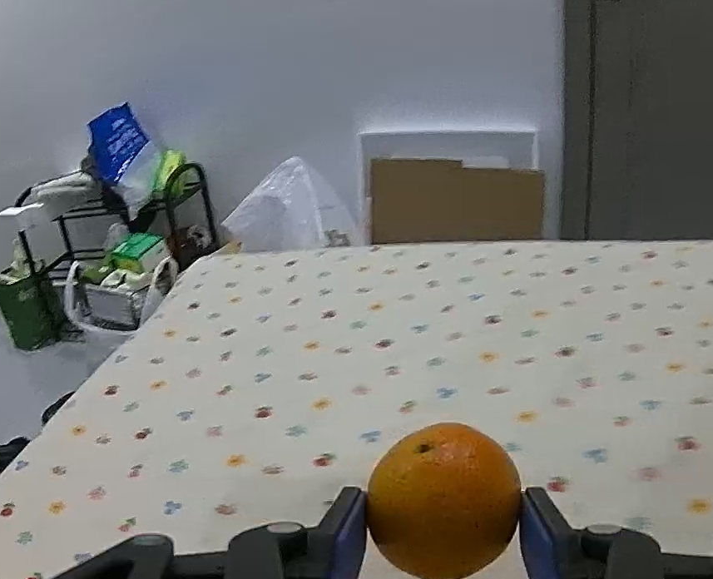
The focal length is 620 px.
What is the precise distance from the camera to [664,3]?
4.094 ft

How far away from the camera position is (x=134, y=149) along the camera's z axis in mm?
1646

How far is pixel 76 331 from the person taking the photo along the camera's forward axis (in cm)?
190.5

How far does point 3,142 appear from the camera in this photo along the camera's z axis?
188.5 centimetres

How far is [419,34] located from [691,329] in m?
1.34

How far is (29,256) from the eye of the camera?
70.94 inches

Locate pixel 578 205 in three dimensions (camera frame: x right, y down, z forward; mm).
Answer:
(565, -227, 1519)

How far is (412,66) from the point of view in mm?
1489

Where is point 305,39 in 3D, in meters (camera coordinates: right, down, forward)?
(-0.146, -0.649, 1.520)

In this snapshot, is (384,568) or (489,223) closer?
(384,568)

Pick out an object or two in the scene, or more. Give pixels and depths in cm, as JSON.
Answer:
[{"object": "flowered tablecloth", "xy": [537, 341], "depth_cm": 29.0}]

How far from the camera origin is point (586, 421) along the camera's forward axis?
0.23 meters

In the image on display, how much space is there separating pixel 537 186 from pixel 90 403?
1.36 m

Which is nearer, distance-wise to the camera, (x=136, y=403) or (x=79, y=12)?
(x=136, y=403)

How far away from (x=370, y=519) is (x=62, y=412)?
0.697 ft

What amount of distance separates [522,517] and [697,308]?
0.23 m

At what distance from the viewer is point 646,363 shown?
0.26m

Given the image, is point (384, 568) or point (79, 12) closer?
point (384, 568)
